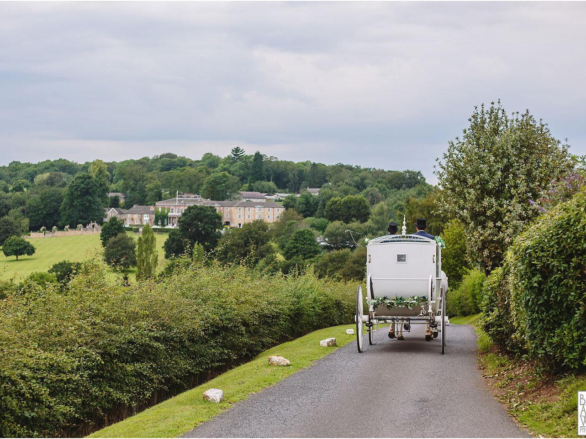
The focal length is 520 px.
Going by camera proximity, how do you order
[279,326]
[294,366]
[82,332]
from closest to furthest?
[82,332] < [294,366] < [279,326]

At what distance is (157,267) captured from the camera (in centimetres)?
6129

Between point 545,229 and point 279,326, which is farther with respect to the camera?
point 279,326

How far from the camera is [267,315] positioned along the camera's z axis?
19.0 metres

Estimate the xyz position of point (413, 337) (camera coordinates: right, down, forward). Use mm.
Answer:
(4145, 4090, 18066)

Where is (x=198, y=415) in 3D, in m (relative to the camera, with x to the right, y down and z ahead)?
(-1.54, 3.18, 8.53)

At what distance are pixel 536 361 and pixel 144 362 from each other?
7903 millimetres

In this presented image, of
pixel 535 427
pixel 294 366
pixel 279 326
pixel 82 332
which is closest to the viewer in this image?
pixel 535 427

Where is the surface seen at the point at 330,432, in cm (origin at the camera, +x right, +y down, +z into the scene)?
(52, 294, 722)

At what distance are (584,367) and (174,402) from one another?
7.20 m

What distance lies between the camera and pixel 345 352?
1490cm

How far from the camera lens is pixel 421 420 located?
25.1ft

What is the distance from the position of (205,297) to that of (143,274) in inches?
126

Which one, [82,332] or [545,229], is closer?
[545,229]

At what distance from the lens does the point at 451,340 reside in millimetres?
17777

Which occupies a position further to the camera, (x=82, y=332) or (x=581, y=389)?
(x=82, y=332)

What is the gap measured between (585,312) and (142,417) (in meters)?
7.22

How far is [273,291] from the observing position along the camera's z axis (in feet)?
68.4

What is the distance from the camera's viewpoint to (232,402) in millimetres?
9304

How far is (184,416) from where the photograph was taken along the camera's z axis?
27.7 ft

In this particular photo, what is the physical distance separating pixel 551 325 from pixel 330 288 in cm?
2088

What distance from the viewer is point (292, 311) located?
71.1ft

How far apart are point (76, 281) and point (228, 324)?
4.84m
